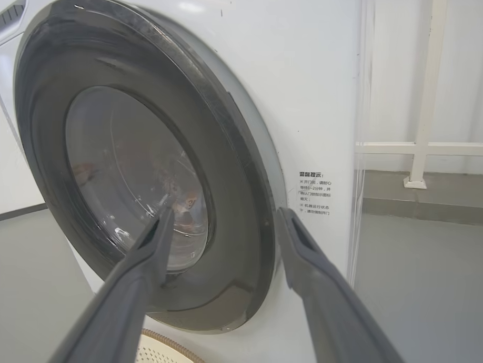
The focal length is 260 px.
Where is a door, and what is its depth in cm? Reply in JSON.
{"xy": [243, 194], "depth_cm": 22.4}
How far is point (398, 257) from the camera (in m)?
0.750
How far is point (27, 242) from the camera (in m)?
1.183
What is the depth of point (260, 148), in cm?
21.8
